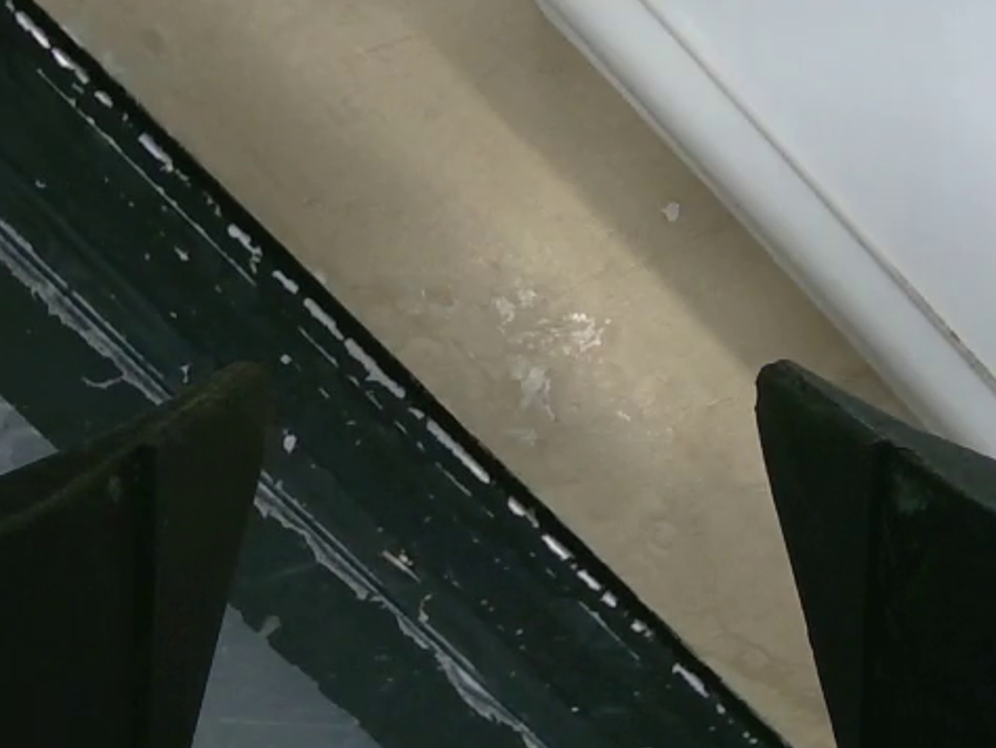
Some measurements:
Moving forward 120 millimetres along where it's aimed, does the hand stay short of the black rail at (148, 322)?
no
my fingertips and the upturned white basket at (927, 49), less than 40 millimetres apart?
no
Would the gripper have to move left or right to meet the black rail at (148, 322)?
left
